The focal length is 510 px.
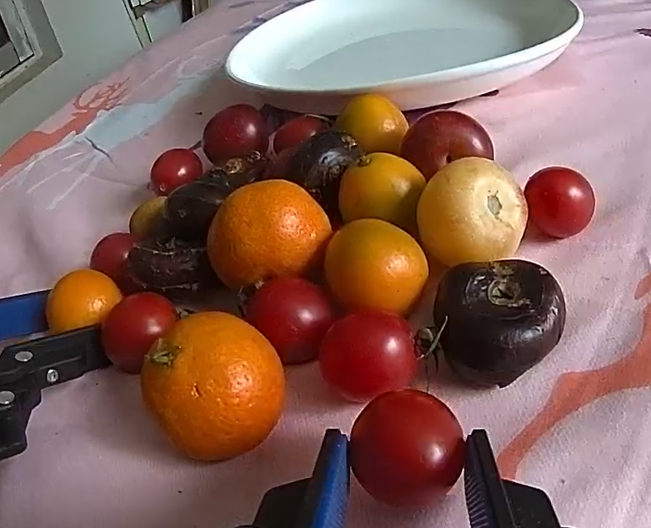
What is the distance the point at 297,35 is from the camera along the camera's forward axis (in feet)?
1.375

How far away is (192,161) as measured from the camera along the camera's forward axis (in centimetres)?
28.3

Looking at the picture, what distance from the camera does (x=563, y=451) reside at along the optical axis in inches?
4.88

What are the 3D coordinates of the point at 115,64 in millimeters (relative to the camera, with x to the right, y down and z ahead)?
(-667, -623, 1420)

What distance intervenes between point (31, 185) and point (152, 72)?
19.4 centimetres

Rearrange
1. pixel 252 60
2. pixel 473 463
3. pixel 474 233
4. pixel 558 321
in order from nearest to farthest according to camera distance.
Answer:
pixel 473 463 < pixel 558 321 < pixel 474 233 < pixel 252 60

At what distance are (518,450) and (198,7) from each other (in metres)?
1.726

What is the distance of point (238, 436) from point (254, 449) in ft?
0.051

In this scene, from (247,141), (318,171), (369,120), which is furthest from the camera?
(247,141)

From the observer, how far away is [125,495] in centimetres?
14.7

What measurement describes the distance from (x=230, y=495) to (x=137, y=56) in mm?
580

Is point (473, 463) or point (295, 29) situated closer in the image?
point (473, 463)

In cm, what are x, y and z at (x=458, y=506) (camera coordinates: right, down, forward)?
(3.3, 6.3, 12.0)

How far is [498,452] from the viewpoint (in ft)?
0.431

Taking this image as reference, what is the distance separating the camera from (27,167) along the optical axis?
0.407 m

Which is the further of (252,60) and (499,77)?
(252,60)

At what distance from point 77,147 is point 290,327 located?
0.347 m

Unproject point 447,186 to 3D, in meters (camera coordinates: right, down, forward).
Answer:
(0.043, -0.028, 0.180)

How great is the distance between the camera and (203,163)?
0.317m

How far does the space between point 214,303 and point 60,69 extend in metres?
1.412

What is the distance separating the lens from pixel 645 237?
7.05 inches

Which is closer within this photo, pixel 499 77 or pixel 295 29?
pixel 499 77

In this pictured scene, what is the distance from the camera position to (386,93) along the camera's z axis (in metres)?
0.258
